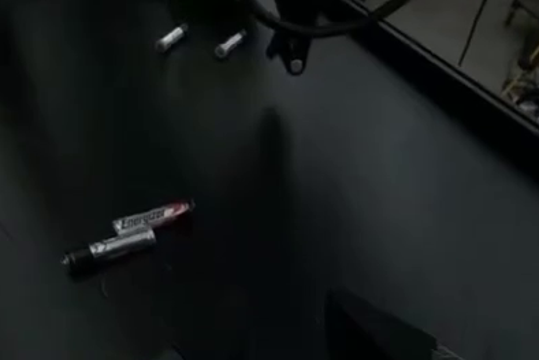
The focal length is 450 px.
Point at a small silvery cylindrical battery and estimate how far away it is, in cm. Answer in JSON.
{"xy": [95, 253], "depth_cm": 21.0}
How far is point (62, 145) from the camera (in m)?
0.27
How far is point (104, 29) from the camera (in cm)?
38.9
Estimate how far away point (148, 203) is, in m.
0.25
